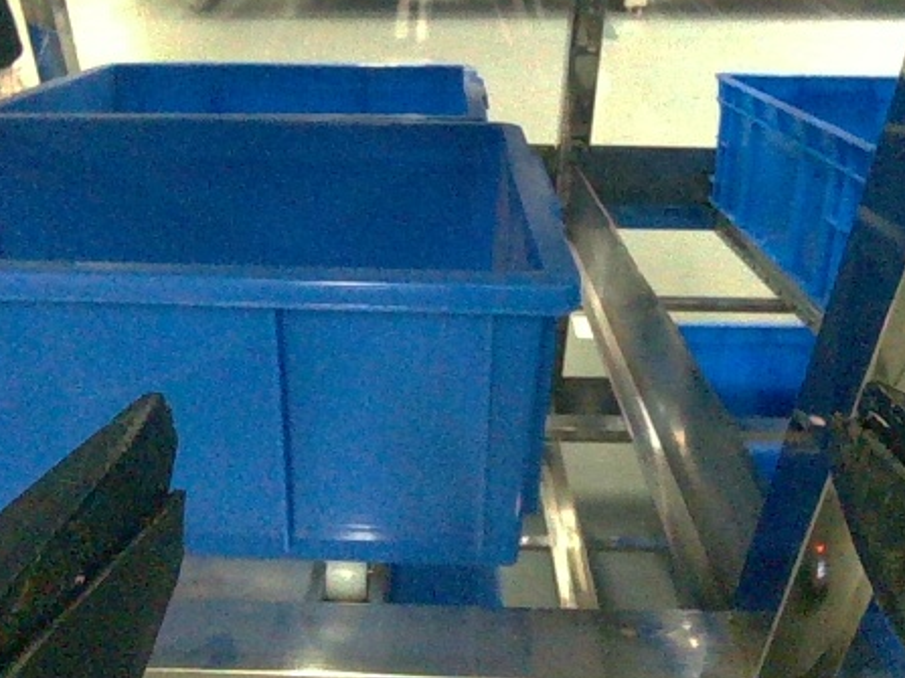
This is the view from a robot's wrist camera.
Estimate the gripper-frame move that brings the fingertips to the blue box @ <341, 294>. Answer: left: 51 mm; down: 134 mm; forward: 208 mm
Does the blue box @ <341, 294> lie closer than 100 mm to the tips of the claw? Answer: no
